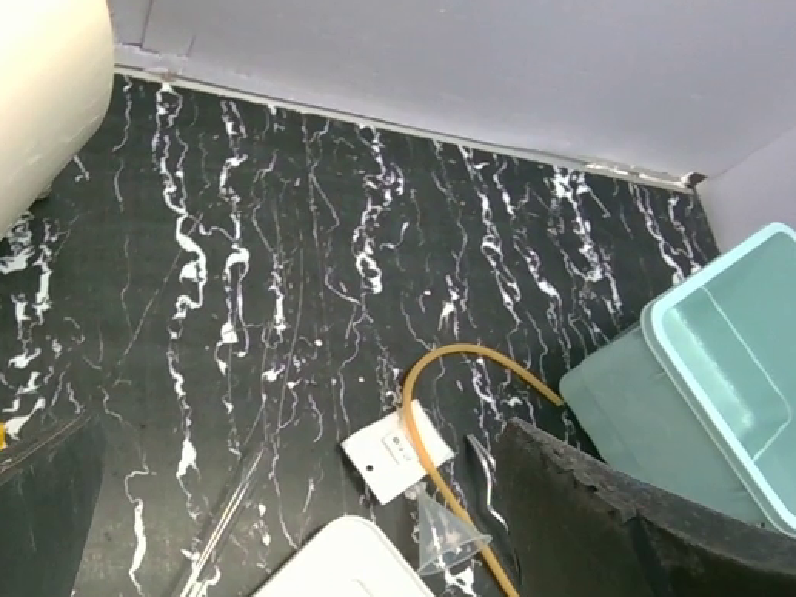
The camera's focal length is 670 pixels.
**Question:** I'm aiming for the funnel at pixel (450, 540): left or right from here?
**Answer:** Right, no doubt.

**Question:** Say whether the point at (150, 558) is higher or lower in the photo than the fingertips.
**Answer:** In the photo, the point at (150, 558) appears lower than the fingertips.

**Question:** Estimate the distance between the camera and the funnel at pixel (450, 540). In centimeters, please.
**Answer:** Somewhere near 55.0 centimetres.

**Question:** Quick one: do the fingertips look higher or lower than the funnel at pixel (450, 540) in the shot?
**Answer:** In the shot, the fingertips appear higher than the funnel at pixel (450, 540).

